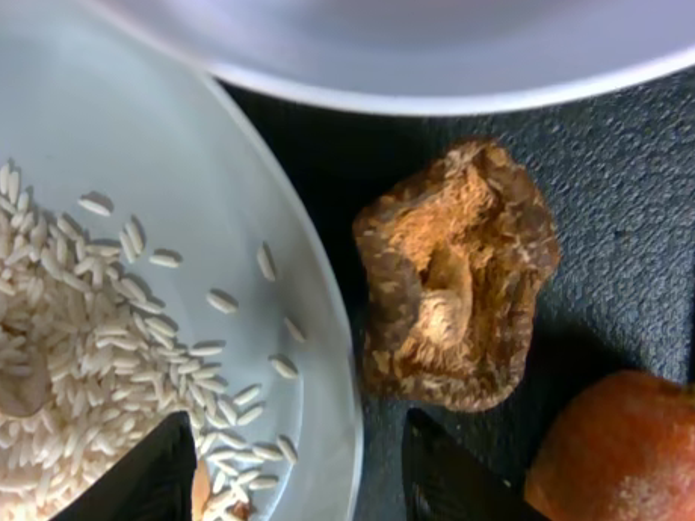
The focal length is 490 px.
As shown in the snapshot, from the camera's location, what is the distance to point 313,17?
9.0 centimetres

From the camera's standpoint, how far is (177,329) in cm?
10.4

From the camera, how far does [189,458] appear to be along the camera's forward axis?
89 mm

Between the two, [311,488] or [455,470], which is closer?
[455,470]

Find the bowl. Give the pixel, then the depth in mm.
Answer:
[423, 26], 90 mm

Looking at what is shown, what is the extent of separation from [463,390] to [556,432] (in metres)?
0.02

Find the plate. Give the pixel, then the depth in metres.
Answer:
[44, 112], 0.092 metres

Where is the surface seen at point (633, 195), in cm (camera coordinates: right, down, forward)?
(5.3, -1.2, 9.7)

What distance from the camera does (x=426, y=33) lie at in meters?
0.09

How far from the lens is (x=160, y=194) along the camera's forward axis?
9.6 cm

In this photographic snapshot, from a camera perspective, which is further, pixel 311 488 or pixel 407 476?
pixel 311 488

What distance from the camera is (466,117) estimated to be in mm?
94

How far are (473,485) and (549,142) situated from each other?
63 millimetres

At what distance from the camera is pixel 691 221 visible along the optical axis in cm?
9.7

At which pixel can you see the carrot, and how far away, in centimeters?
[641, 458], 8.2 centimeters

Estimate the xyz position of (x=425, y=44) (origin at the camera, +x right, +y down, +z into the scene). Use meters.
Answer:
(0.014, -0.039, 0.091)

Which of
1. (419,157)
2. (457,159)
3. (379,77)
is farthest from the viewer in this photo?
(419,157)

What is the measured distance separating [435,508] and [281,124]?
72 millimetres

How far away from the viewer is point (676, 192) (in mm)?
96

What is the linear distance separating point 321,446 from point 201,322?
0.04 meters
